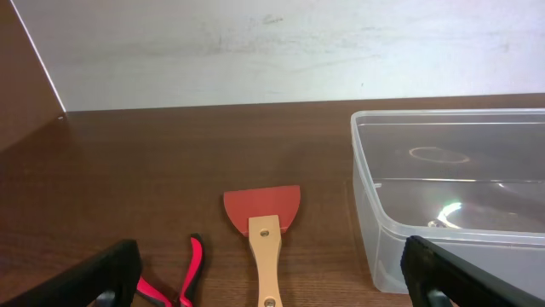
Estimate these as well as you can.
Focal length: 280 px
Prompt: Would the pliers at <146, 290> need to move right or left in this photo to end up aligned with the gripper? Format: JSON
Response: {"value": "right"}

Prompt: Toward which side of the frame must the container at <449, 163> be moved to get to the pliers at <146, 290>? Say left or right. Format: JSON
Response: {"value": "left"}

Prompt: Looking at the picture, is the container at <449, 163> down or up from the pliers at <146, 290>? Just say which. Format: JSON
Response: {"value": "up"}

